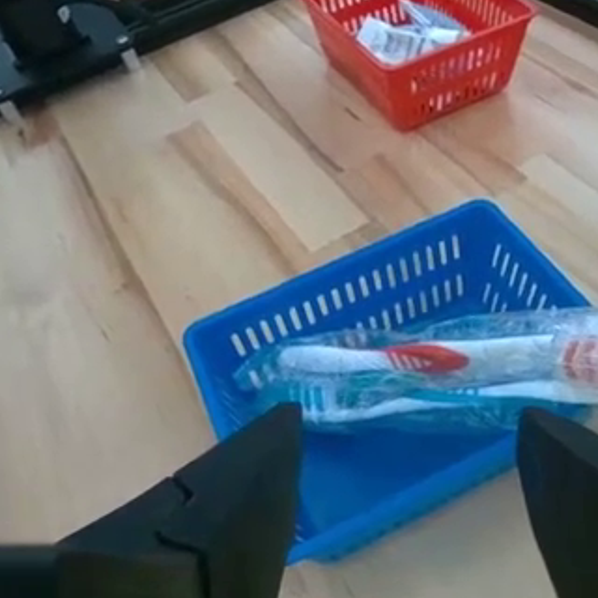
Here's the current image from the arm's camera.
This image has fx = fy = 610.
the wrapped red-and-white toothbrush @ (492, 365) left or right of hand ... right
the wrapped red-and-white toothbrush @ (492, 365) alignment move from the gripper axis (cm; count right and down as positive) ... [3.5, 3.5]
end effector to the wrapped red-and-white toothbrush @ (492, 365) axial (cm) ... 10.2
